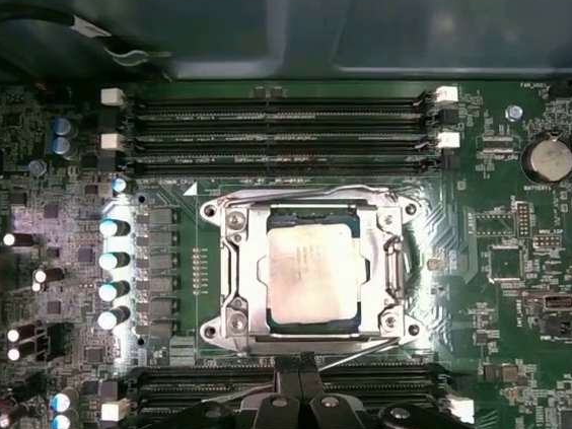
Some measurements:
<question>what's the real distance pixel (133, 186) to pixel (40, 293)
Reply in plain English.</question>
<answer>That's roughly 6.6cm.</answer>
<question>what's the real distance pixel (172, 110) to pixel (224, 394)
Reply in plain English.</question>
<answer>That's roughly 13.2cm.</answer>
<question>what's the real distance pixel (538, 108) to pixel (159, 191)
Reply in plain English.</question>
<answer>That's roughly 18.7cm.</answer>
<question>How far is pixel (538, 108) from where the picture was taken? Reply in plain English.</question>
<answer>Looks like 19.9cm.</answer>
<question>what is distance of pixel (224, 394) to the camera
Reply in plain English.</question>
<answer>Pixel (224, 394) sits about 17.9cm away.</answer>
<question>Can you tell if pixel (159, 191) is more than 11cm away from the camera? (Y/N)</question>
<answer>Y</answer>
